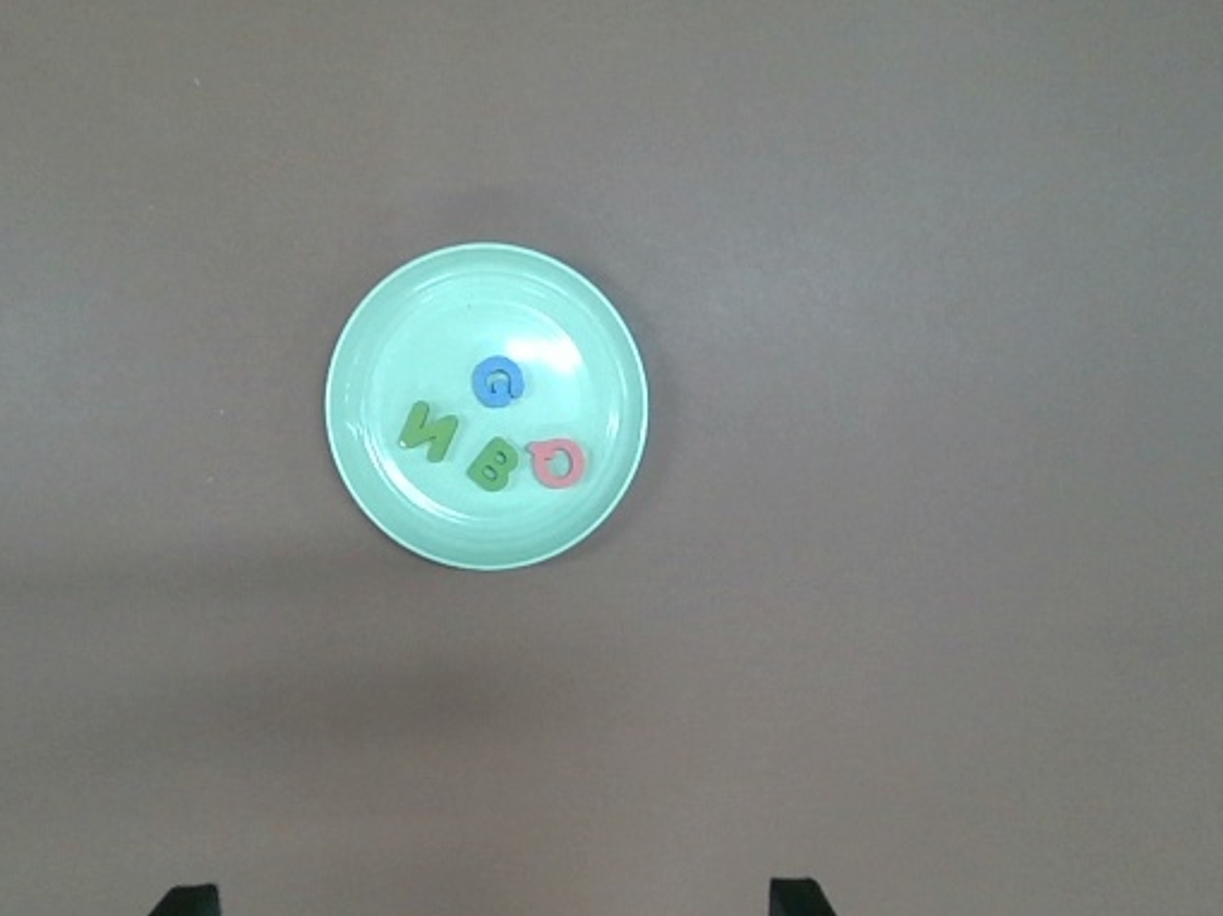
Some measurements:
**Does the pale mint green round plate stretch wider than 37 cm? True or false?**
False.

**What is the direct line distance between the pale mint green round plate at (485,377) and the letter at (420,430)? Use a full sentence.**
The segment joining the pale mint green round plate at (485,377) and the letter at (420,430) has a length of 5.3 cm.

